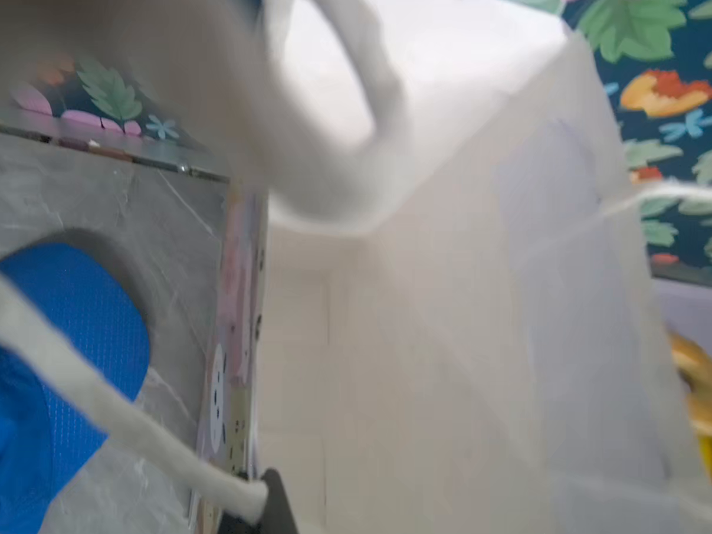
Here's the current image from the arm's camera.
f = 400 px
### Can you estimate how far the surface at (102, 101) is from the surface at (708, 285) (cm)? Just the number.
73.9

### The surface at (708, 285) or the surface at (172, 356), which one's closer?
surface at (172, 356)

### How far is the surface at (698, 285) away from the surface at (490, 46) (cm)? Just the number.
57.0

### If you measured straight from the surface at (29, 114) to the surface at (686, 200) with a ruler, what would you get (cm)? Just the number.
66.7

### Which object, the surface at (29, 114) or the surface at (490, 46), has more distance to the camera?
surface at (29, 114)

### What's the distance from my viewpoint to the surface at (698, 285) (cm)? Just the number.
60.5

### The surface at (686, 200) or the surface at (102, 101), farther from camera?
surface at (686, 200)

